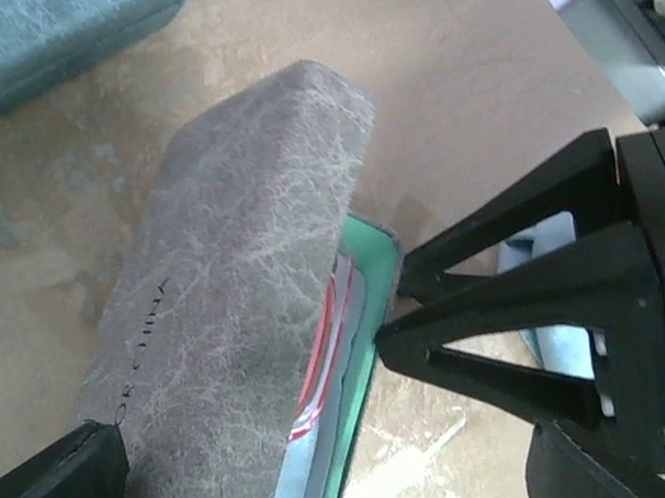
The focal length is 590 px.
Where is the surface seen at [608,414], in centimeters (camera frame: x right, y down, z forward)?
(7.1, 4.2, 15.2)

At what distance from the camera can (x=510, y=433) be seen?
225 mm

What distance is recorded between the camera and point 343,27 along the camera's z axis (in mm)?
212

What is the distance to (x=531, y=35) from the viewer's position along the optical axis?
260mm

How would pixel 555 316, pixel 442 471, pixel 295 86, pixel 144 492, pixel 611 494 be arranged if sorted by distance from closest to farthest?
pixel 611 494, pixel 144 492, pixel 295 86, pixel 555 316, pixel 442 471

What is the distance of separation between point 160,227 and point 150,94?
0.06m

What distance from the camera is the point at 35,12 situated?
5.12 inches

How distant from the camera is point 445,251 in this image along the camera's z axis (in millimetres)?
192

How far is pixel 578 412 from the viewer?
16.0 centimetres

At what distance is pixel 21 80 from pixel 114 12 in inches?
1.09

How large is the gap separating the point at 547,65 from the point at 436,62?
6.4 centimetres

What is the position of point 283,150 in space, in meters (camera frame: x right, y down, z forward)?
(-0.009, -0.018, 0.108)

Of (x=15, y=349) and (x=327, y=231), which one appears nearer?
(x=327, y=231)

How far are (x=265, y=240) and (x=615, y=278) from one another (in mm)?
77

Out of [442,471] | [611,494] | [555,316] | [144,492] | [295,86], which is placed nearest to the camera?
[611,494]

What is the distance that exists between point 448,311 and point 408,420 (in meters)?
0.06

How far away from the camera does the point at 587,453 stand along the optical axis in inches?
3.07

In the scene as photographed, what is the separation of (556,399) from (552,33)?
0.18 m

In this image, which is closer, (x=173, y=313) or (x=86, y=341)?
(x=173, y=313)

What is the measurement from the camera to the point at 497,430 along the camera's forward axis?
8.76 inches

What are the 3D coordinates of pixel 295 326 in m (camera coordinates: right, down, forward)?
(-0.006, 0.013, 0.102)

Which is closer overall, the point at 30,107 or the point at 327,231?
the point at 327,231

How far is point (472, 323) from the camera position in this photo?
156 mm
